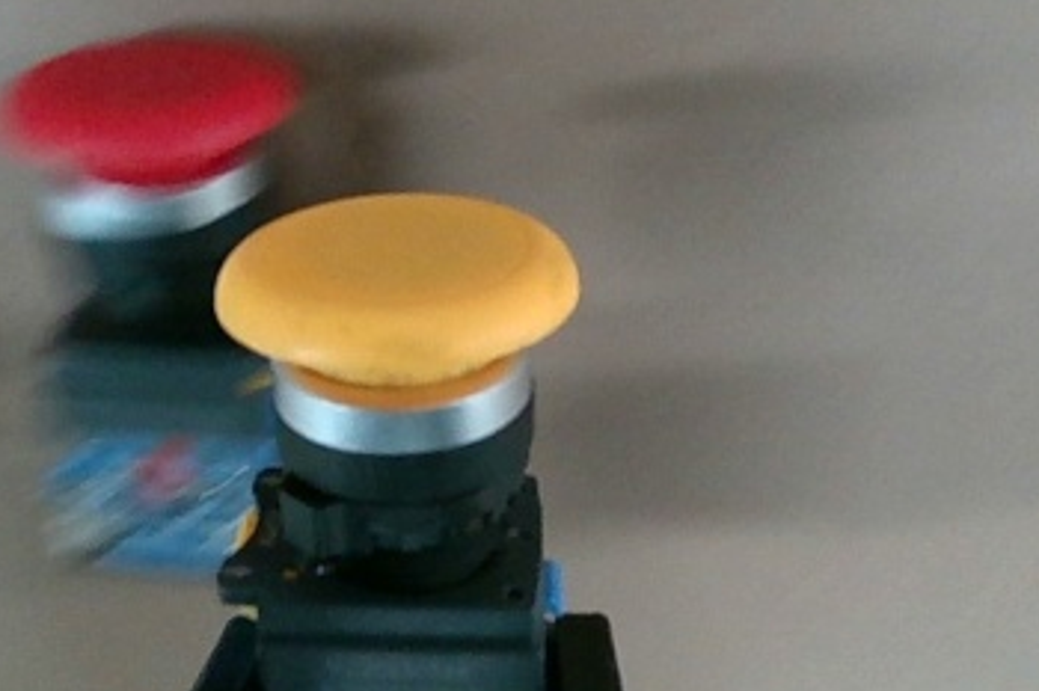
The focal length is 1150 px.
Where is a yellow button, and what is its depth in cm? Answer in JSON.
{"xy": [396, 289], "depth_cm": 12.6}
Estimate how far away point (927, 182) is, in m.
0.17
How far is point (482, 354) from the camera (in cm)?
12.2
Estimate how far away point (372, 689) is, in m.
0.13
